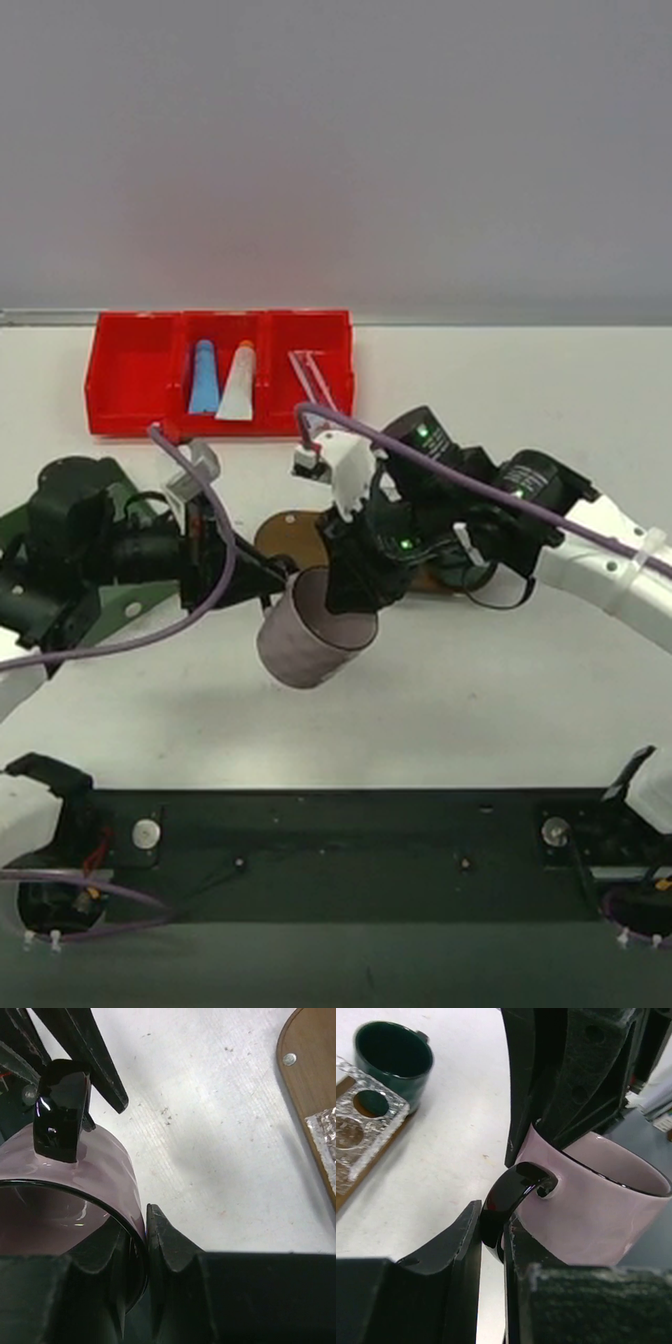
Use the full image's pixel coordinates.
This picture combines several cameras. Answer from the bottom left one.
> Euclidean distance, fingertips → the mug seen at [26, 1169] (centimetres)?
Approximately 6.8 cm.
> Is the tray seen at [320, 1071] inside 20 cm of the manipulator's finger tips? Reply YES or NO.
NO
